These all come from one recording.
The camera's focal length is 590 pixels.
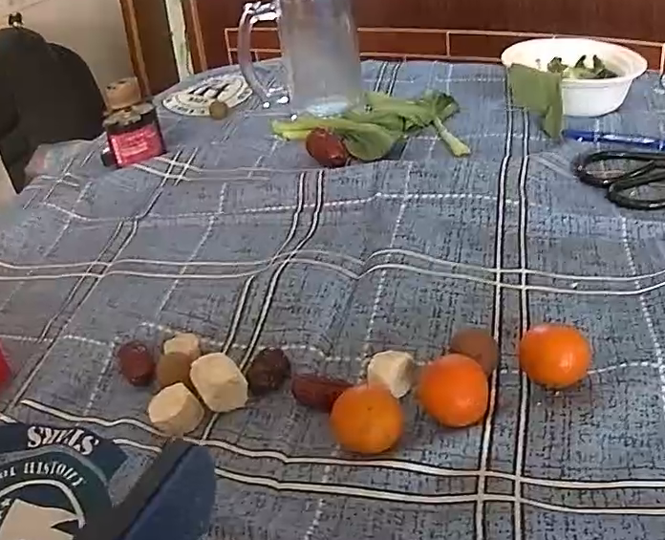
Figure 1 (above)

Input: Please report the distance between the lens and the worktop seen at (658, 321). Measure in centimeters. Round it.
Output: The camera is 29 cm from the worktop seen at (658, 321).
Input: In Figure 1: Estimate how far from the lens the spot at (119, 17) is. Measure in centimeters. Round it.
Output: 166 cm from the camera.
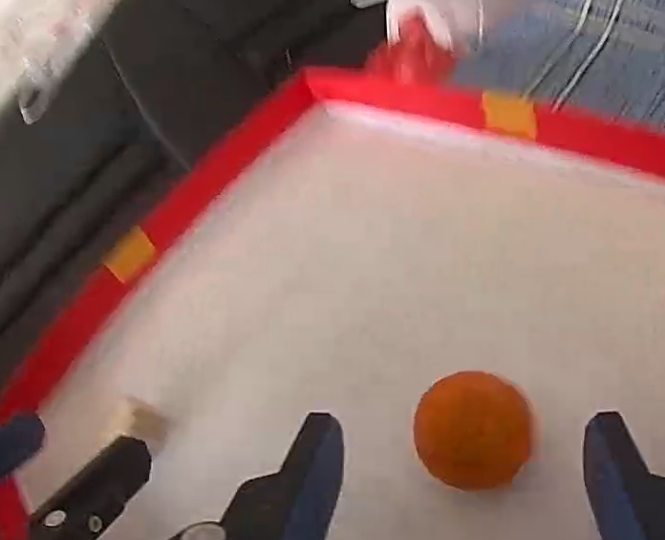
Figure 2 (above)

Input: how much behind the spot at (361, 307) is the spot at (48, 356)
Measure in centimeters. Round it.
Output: 5 cm farther.
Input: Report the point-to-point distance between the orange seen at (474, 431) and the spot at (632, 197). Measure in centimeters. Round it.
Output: My estimate is 10 cm.
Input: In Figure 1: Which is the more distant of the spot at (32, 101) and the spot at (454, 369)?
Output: The more distant is the spot at (32, 101).
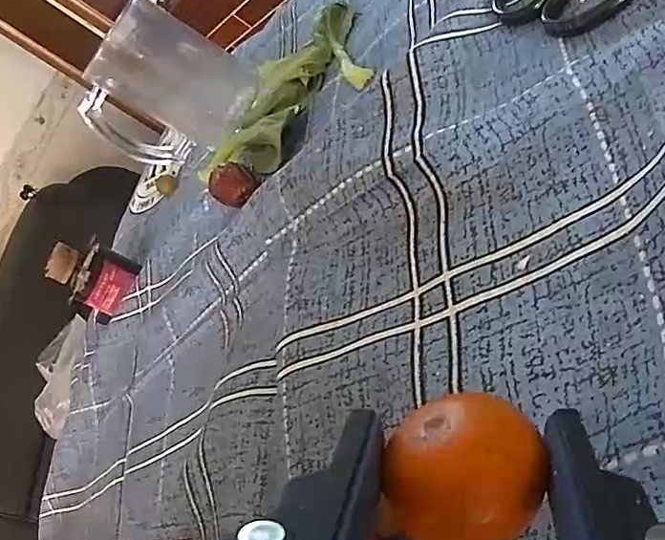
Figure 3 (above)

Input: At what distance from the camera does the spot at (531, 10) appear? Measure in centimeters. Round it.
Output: Looks like 24 cm.
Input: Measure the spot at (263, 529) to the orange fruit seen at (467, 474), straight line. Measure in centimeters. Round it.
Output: Around 4 cm, point to point.
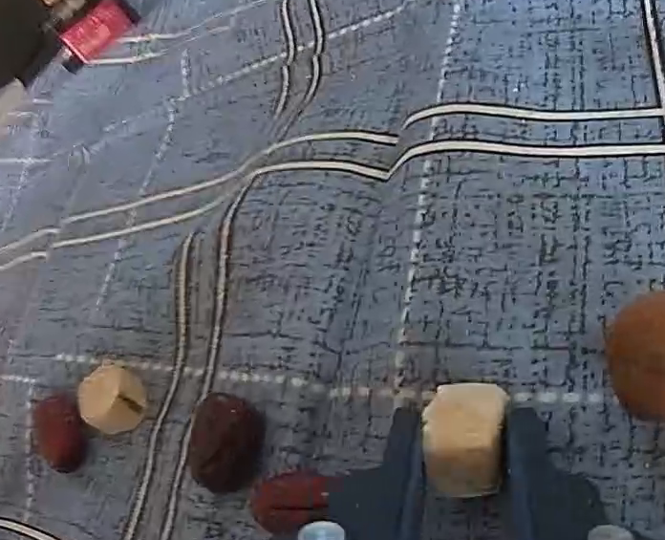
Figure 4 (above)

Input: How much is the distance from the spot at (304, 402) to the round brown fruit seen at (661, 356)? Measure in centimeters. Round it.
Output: ~9 cm
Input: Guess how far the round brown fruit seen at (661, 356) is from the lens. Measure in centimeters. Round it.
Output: The depth is 10 cm.
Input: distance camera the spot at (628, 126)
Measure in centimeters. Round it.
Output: The depth is 15 cm.
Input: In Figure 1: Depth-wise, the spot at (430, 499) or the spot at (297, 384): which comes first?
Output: The nearer one is the spot at (430, 499).
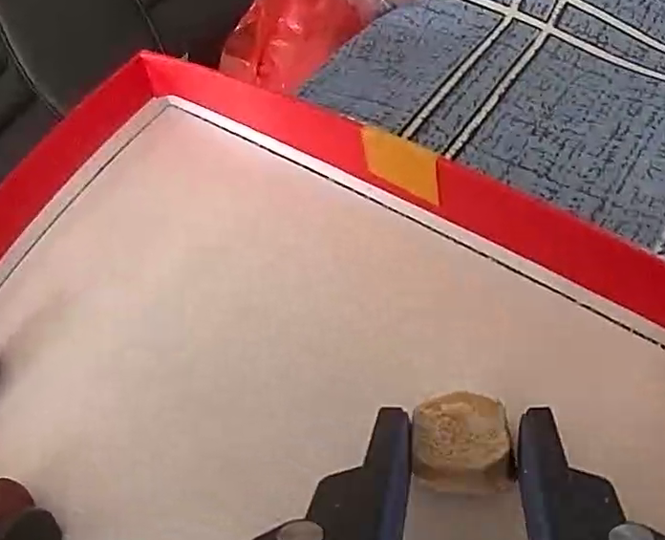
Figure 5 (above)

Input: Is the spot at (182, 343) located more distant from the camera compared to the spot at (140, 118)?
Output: No.
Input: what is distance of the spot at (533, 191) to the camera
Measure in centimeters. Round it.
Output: The camera is 16 cm from the spot at (533, 191).
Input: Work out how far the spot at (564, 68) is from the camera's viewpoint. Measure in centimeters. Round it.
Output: The spot at (564, 68) sits about 18 cm away.
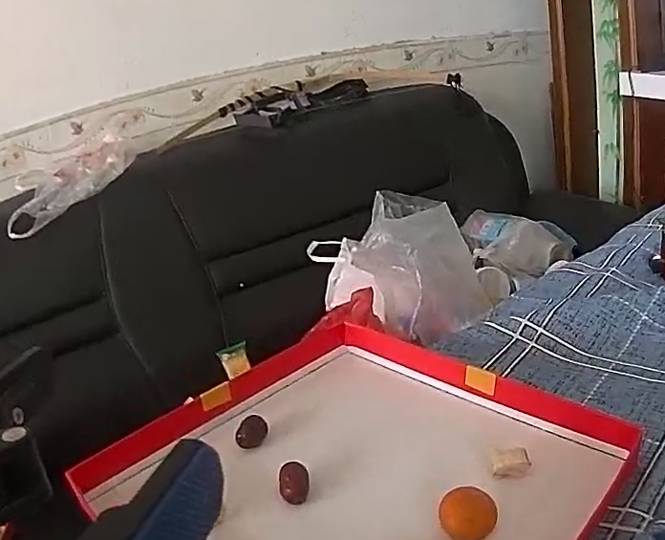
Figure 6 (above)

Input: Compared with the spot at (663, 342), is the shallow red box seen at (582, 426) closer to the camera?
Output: Yes.
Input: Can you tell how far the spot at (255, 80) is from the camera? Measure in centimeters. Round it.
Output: 137 cm, roughly.
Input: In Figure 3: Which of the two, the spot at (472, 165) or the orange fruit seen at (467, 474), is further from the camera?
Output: The spot at (472, 165) is further away.
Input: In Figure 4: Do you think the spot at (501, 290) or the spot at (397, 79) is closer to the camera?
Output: The spot at (501, 290) is nearer.
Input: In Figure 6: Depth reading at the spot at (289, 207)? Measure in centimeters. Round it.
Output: Its depth is about 121 cm.
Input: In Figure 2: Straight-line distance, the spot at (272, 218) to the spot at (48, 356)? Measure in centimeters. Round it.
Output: 13 cm or so.
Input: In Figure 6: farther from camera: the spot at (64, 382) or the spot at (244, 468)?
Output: That would be the spot at (64, 382).
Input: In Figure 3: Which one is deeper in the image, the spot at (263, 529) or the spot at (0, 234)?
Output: The spot at (0, 234) is the more distant one.
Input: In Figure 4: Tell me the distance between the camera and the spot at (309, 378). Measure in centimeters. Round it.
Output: Depth: 15 cm.
